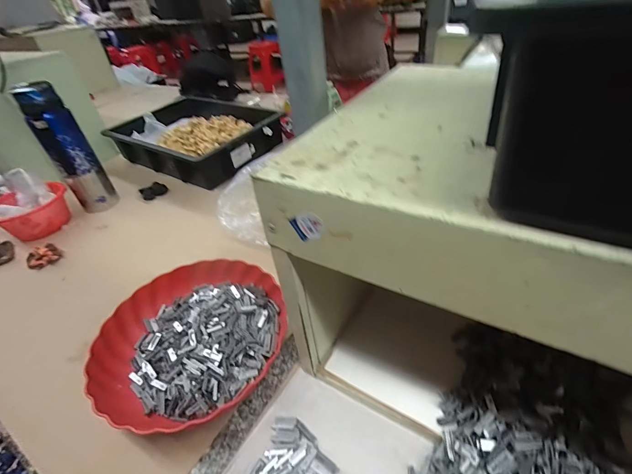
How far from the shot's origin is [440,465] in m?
0.305

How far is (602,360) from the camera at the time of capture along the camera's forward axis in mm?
170

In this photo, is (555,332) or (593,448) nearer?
(555,332)

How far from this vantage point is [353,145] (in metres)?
0.249

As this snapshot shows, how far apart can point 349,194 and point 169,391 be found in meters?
0.345

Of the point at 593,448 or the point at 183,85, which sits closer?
the point at 593,448

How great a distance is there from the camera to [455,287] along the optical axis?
19.2cm

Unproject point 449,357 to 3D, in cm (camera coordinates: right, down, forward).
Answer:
(16.2, 14.6, 39.7)

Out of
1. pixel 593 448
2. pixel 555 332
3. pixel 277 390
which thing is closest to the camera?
pixel 555 332

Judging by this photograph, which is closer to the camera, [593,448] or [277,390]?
[593,448]

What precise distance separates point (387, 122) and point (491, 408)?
0.933 ft

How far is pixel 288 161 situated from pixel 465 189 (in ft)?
0.402

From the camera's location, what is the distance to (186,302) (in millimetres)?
502

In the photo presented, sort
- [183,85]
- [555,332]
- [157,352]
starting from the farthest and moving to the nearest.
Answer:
[183,85]
[157,352]
[555,332]

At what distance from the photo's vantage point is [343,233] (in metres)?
0.216

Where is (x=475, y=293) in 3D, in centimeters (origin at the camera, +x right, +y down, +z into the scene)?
(9.1, 3.3, 18.7)

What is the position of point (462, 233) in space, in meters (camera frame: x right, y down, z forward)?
(0.077, -0.002, 0.171)

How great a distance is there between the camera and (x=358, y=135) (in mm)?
261

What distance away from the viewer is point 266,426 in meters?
0.360

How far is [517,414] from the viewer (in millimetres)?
295

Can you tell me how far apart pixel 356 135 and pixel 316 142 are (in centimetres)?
3.3

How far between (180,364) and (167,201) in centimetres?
45.0

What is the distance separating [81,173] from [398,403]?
756 mm
